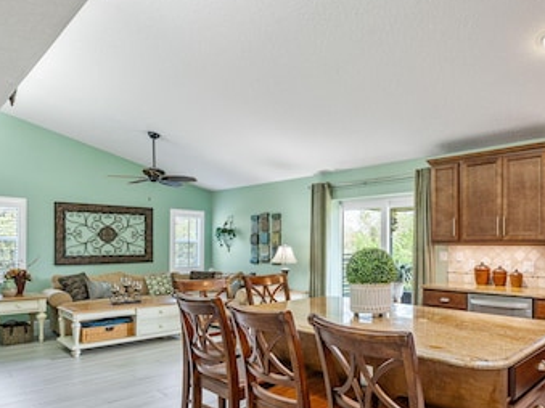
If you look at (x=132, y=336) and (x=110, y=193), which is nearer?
(x=132, y=336)

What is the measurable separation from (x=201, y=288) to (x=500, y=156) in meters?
3.20

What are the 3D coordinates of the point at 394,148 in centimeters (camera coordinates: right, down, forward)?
(154, -68, 499)

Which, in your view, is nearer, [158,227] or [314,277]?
[314,277]

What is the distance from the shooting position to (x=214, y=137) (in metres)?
6.18

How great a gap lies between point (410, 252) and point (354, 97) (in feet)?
7.36

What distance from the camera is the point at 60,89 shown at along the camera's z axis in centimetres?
596

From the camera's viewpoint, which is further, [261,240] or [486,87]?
[261,240]

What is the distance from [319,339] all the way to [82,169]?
24.4ft

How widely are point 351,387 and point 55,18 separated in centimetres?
218

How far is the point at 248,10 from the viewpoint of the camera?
3242 millimetres

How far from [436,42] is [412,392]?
8.60 ft

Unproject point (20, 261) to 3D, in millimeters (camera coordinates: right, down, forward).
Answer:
(-3838, 956, 7377)

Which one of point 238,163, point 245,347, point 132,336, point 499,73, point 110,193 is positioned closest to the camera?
point 245,347

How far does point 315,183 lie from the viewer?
21.4 feet

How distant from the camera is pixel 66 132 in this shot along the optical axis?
7.82m

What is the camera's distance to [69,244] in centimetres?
781

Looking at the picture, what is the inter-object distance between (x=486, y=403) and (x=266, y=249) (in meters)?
6.30

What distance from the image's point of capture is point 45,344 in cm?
623

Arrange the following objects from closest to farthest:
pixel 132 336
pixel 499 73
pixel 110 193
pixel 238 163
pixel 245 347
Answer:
pixel 245 347 < pixel 499 73 < pixel 132 336 < pixel 238 163 < pixel 110 193

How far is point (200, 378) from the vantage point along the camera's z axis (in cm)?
251

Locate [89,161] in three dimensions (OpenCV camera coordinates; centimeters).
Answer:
(-307, -69, 815)

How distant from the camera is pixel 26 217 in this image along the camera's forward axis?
753 cm
